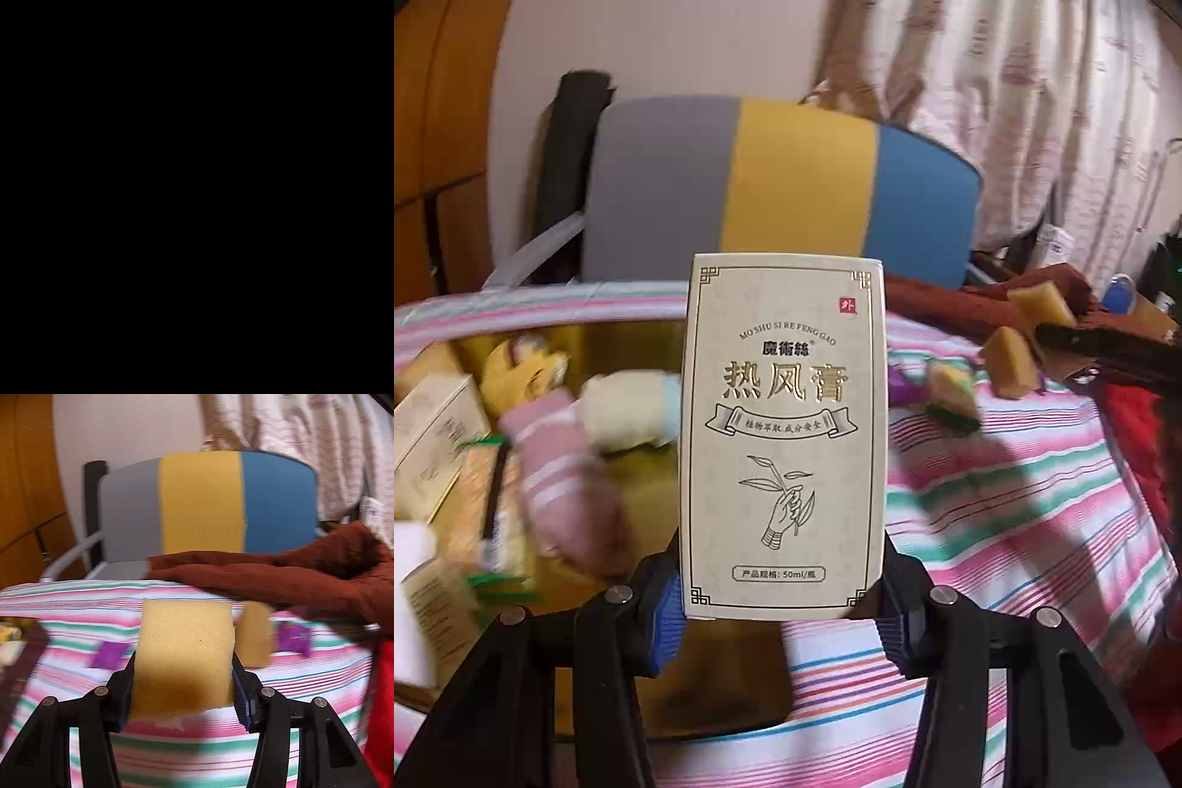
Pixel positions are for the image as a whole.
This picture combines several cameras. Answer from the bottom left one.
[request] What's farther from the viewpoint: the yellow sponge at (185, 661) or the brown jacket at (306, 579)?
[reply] That would be the brown jacket.
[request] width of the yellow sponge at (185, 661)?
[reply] Looks like 5.2 centimetres.
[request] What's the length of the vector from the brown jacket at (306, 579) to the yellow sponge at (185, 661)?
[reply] 25.1 centimetres or so.
